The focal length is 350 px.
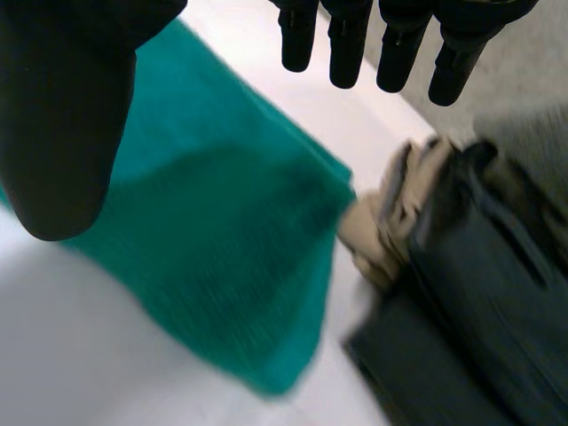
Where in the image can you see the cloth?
[222, 231]

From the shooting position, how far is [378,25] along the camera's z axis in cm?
54.1
